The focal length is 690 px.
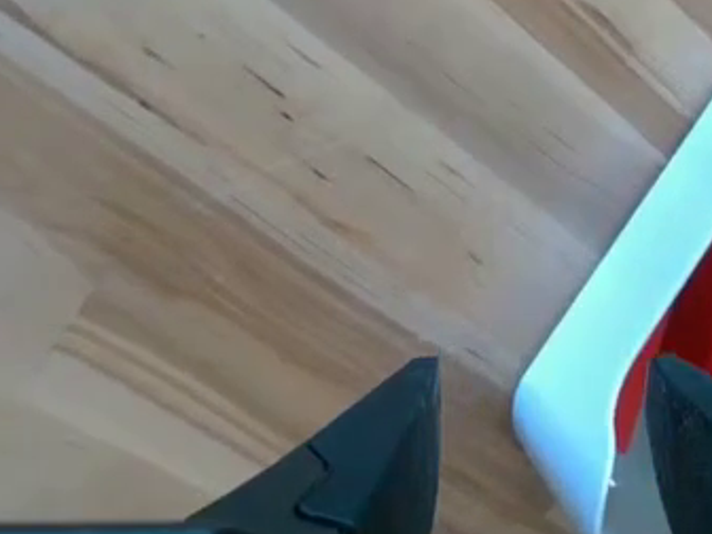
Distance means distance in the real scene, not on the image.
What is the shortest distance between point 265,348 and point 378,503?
0.522 ft

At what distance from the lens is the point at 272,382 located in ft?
0.740

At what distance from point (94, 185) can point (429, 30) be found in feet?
0.358

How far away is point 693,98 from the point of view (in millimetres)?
233

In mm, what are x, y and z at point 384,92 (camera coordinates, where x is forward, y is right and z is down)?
(218, 10, -55)

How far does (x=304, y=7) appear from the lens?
211mm

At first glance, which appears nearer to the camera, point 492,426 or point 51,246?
point 51,246

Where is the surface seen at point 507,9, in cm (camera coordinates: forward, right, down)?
(22.0, 5.0, -8.4)

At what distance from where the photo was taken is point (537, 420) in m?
0.212

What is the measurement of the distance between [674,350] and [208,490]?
0.165 meters

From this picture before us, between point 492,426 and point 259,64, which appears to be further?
point 492,426

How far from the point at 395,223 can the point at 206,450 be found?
0.302 ft

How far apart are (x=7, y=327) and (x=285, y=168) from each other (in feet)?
0.291

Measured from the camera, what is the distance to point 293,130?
21.6 centimetres

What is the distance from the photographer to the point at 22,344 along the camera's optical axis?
214 millimetres

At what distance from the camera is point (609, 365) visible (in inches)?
7.40

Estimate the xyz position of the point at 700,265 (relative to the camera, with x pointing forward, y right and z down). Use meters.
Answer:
(0.233, 0.125, 0.000)

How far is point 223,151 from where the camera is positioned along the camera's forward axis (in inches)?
8.43

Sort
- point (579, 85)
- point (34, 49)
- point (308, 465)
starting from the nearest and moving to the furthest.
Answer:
1. point (308, 465)
2. point (34, 49)
3. point (579, 85)

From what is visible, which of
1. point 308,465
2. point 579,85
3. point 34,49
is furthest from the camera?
point 579,85

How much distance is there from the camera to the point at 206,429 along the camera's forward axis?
8.85 inches

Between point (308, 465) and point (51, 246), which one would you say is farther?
point (51, 246)

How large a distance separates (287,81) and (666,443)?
6.36 inches
